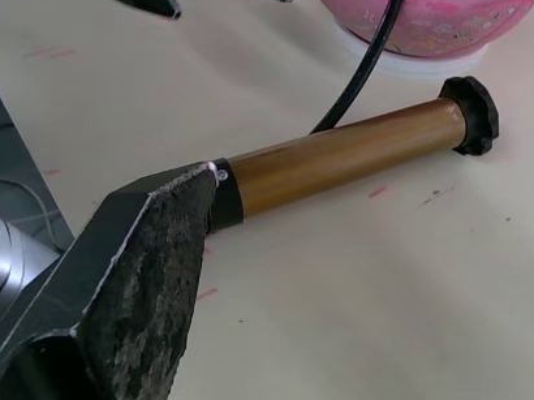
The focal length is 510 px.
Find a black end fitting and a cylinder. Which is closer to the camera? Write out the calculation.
Black end fitting: at (465, 90), depth ~ 27.7 cm
Cylinder: at (278, 175), depth ~ 22.9 cm
Depths: 22.9 < 27.7
Closer to the camera: cylinder
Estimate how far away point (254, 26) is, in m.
0.38
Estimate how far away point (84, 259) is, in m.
0.06
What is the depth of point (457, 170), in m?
0.28
